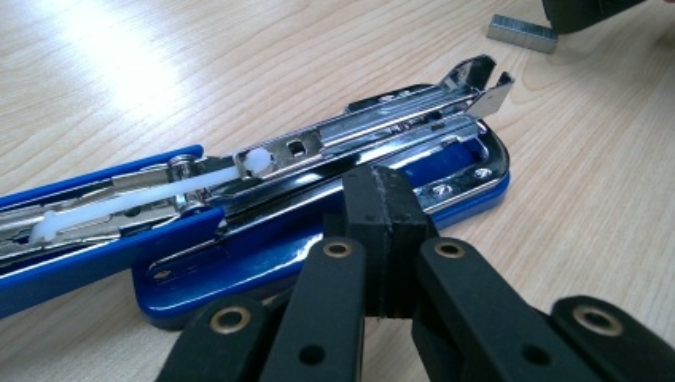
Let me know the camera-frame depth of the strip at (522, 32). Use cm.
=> 18.8
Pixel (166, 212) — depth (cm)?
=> 8.7
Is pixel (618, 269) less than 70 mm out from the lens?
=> No.
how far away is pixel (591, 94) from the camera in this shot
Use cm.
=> 17.2
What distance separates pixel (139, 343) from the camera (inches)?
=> 3.9
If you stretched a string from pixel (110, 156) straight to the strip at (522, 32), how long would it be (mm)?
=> 211
